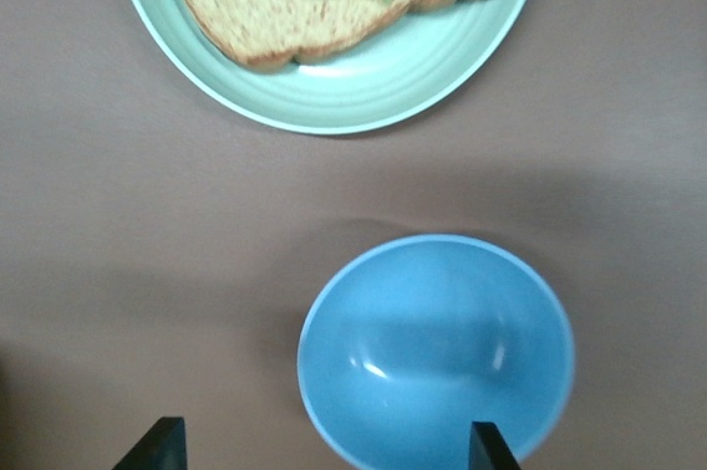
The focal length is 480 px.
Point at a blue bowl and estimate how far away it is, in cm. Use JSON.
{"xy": [436, 335], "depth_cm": 28.2}
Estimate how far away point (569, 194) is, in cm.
26.9
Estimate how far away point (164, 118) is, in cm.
26.5
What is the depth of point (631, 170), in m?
0.27
